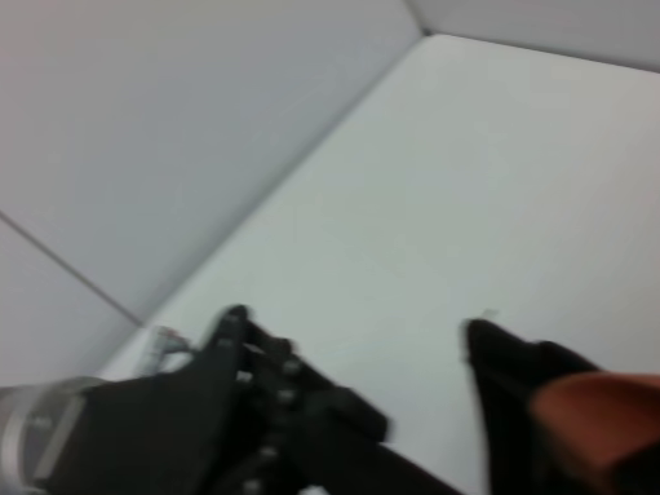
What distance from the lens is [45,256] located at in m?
0.669

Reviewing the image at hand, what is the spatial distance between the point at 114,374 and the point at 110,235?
12.5 cm

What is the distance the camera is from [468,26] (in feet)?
2.357

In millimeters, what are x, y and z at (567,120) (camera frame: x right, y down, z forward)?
(177, -94, 589)

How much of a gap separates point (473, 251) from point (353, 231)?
0.400 feet

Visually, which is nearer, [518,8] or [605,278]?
[605,278]

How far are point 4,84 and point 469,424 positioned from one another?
0.429 m

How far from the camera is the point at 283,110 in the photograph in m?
0.748

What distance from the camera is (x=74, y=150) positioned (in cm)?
65.3

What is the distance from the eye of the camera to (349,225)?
65.0 centimetres

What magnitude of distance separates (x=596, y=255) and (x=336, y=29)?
0.369 meters

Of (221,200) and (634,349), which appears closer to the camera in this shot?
(634,349)

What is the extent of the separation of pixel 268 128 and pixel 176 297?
0.595 ft

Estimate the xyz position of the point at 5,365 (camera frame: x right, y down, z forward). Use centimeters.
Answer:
(-27.9, 10.1, 67.6)

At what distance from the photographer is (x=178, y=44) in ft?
2.201

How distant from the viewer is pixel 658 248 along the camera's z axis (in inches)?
18.76

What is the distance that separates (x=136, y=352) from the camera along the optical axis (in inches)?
28.02

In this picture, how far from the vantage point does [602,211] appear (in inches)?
20.29

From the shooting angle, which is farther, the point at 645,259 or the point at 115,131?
the point at 115,131

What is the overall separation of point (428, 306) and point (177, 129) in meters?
0.293

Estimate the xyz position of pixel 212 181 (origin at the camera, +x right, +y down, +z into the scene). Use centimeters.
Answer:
(-11.0, -6.1, 73.1)

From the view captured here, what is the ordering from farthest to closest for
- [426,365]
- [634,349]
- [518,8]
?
[518,8] > [426,365] > [634,349]

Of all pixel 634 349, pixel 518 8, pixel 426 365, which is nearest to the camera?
pixel 634 349
